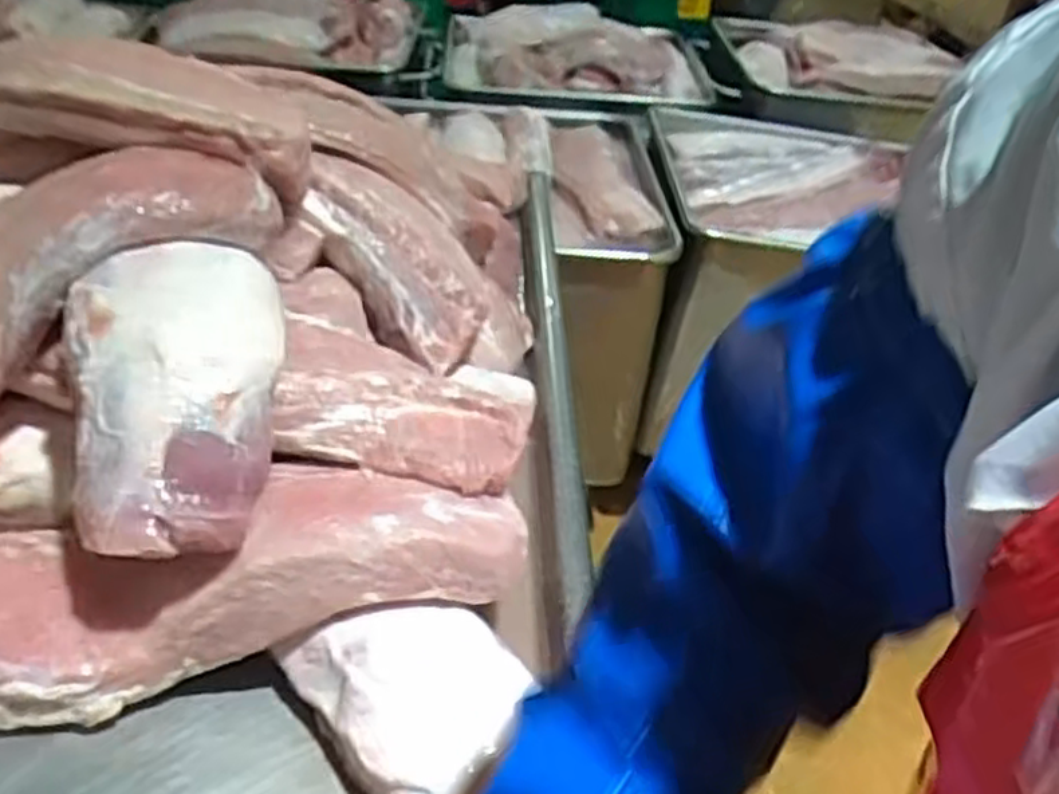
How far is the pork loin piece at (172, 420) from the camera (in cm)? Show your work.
Opposite edges: (172, 242), (172, 557)
Real span ≈ 20.5 cm
Span in the image = 557 - 242 = 315 px
Focal length ≈ 950 px
Distance from the camera = focal length · real span / span in the image = 950 · 20.5 / 315 = 61.8 cm
